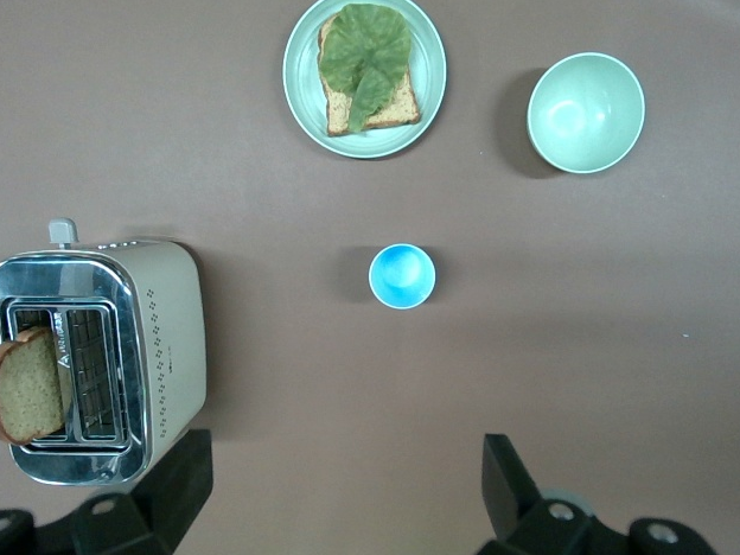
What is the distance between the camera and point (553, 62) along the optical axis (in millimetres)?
573

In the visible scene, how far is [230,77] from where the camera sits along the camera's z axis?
0.587 m

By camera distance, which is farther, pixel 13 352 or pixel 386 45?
pixel 386 45

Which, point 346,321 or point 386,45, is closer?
point 386,45

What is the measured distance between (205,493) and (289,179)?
501 millimetres

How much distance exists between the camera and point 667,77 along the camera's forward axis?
57.1 cm

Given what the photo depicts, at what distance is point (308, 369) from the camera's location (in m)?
0.642

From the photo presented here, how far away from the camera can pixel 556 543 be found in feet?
0.301

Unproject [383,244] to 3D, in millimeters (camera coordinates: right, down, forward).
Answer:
(18, -43, 614)

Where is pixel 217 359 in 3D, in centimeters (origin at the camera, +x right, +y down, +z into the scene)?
(-21.3, 11.6, 64.4)

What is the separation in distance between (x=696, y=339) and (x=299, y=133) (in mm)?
604

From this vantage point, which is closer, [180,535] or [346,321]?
[180,535]

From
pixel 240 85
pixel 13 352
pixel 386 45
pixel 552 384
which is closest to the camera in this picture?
pixel 13 352

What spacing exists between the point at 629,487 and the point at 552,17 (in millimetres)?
652

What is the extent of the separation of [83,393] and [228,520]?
32.2 centimetres

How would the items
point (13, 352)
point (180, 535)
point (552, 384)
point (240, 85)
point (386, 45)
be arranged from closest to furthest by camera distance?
point (180, 535) < point (13, 352) < point (386, 45) < point (240, 85) < point (552, 384)

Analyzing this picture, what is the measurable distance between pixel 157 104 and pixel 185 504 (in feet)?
1.934

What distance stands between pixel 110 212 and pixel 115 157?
7.4 cm

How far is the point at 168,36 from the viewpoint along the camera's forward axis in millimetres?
582

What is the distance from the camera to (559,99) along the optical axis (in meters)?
0.564

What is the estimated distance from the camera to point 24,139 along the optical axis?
60.7 centimetres

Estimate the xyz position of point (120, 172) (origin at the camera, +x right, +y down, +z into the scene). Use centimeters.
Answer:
(-32.9, -13.8, 60.9)

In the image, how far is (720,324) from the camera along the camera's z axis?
61.3 centimetres
